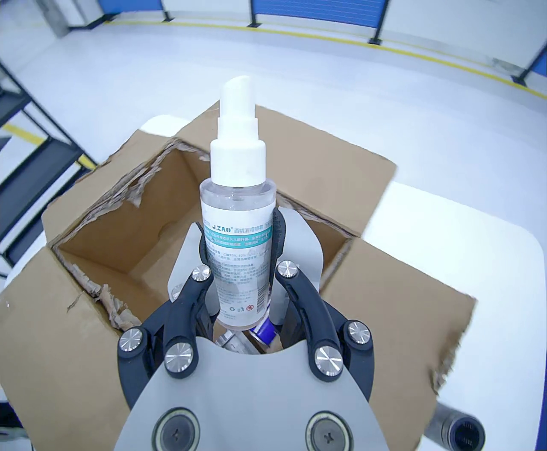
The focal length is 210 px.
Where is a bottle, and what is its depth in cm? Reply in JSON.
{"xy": [238, 201], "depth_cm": 9.4}
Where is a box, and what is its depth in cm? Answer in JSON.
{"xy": [127, 239], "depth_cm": 35.0}
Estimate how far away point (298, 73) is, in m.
1.837
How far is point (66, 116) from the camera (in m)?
1.804
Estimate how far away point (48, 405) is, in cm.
16.8
